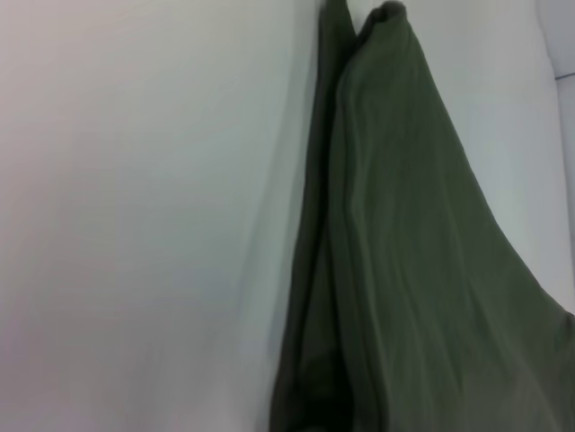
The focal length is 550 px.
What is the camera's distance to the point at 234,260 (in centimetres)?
17.7

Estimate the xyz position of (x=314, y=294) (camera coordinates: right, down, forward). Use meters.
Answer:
(0.012, 0.028, 0.203)

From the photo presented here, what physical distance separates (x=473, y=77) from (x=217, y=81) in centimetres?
39.0

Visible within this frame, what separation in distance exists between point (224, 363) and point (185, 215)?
0.046 m

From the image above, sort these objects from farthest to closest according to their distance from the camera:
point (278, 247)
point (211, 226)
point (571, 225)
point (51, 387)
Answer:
1. point (571, 225)
2. point (278, 247)
3. point (211, 226)
4. point (51, 387)

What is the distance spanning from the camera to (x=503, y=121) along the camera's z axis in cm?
60.3

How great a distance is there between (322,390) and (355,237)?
5.8cm

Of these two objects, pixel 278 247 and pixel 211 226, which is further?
pixel 278 247

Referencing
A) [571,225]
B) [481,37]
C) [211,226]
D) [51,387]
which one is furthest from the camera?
[571,225]

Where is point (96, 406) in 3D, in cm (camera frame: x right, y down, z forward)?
(-4.2, 4.3, 12.7)

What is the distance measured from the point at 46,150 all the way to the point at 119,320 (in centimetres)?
4.4

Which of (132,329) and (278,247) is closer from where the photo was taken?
(132,329)

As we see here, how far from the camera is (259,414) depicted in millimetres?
175

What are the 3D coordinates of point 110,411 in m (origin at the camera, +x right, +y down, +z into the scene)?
(-0.040, 0.045, 0.130)

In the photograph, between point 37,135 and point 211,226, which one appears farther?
point 211,226

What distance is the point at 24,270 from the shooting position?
0.118 metres

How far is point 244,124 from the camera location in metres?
0.194

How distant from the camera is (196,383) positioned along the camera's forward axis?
0.506ft

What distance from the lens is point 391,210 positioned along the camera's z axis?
0.263m

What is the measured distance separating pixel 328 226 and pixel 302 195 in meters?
0.016

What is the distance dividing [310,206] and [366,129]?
0.172 feet

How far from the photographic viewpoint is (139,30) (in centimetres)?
15.8

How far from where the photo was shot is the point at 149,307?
14.4cm
